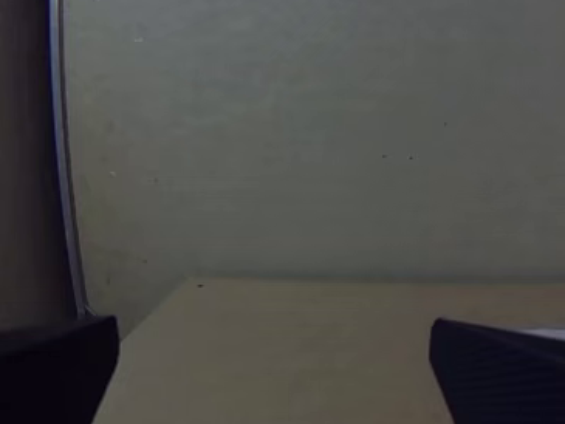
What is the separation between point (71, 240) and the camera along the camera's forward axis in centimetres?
64.0

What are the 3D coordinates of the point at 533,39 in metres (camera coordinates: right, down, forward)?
(0.263, -0.178, 0.495)

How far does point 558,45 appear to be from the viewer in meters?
0.491

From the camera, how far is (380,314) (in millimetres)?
453

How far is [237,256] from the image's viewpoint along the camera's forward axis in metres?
0.611

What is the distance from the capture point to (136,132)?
0.593m

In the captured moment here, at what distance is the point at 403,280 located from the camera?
579 millimetres

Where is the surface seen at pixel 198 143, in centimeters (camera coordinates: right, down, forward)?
(-9.2, -7.6, 58.4)

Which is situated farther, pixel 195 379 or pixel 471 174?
pixel 471 174

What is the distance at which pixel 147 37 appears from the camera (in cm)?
56.3

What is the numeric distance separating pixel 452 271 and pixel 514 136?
0.161 meters

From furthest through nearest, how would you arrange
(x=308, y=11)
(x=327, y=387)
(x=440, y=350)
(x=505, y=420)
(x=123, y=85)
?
(x=123, y=85)
(x=308, y=11)
(x=327, y=387)
(x=440, y=350)
(x=505, y=420)

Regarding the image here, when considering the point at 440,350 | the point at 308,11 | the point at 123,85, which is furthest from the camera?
the point at 123,85

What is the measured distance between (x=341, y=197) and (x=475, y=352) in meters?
0.487

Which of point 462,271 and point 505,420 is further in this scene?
point 462,271

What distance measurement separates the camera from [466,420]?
90mm

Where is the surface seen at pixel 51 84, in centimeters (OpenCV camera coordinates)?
(-28.1, -15.5, 59.9)

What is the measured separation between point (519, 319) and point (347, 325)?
148 millimetres

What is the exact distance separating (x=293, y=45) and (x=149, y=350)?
336 millimetres

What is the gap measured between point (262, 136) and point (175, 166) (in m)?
0.106

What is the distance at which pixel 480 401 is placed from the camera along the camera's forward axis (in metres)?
0.085

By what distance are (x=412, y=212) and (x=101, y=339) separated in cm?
50.1

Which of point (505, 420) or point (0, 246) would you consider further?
point (0, 246)
